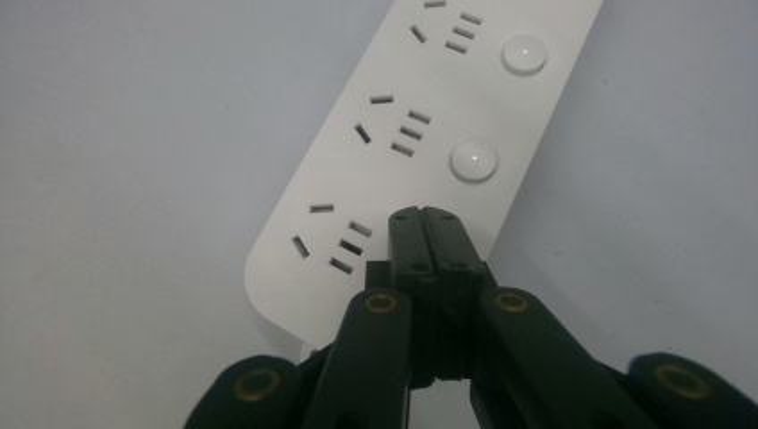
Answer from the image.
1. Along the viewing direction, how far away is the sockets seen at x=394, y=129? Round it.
13 cm
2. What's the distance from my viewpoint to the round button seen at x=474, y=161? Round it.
12 cm
